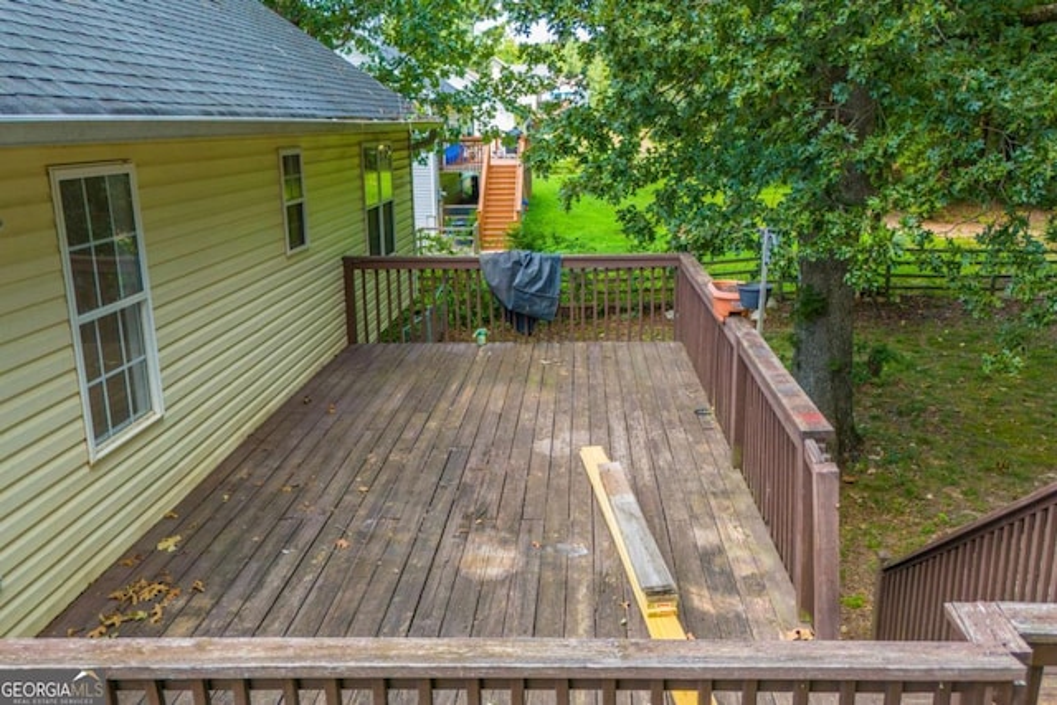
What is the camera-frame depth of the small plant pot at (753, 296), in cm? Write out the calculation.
Opposite edges: (737, 290), (771, 290)
True size across the line of sight ≈ 20.9 cm
Size in pixels = 771 - 737 = 34 px
Focal length ≈ 820 px
Distance from the camera = focal length * true size / size in pixels = 820 * 20.9 / 34 = 504.1 cm
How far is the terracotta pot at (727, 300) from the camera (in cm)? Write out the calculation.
Opposite edges: (724, 279), (724, 322)
True size across the line of sight ≈ 27.2 cm
Size in pixels = 322 - 279 = 43 px
Distance from the camera = focal length * true size / size in pixels = 820 * 27.2 / 43 = 518.7 cm
